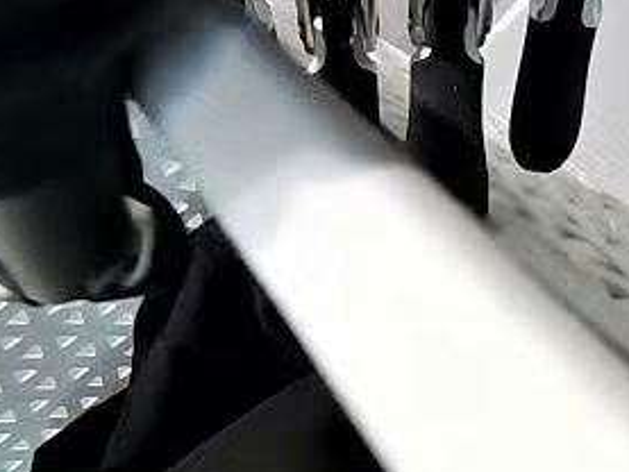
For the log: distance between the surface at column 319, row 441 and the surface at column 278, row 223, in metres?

0.053

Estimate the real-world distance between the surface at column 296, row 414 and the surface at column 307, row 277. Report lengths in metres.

0.054

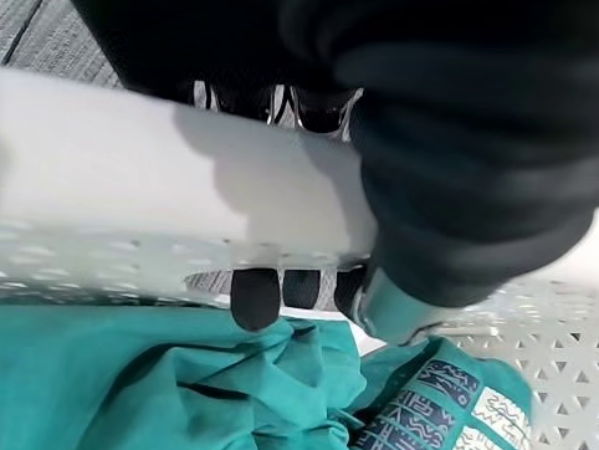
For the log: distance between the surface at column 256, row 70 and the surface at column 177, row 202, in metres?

0.028

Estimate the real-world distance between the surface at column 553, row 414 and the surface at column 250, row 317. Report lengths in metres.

0.197

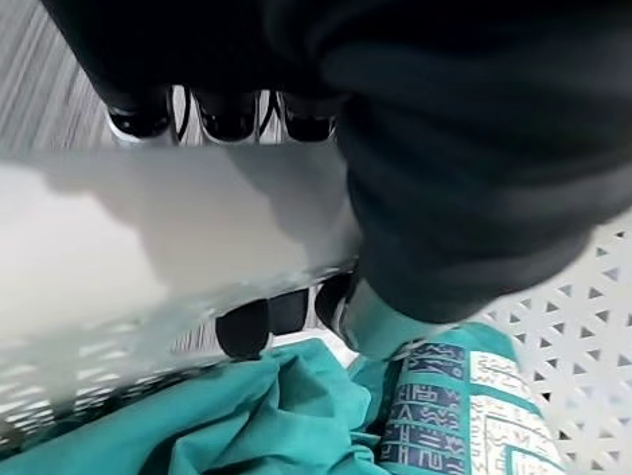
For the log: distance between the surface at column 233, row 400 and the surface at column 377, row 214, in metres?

0.106

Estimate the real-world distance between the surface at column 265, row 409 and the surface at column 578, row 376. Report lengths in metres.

0.158

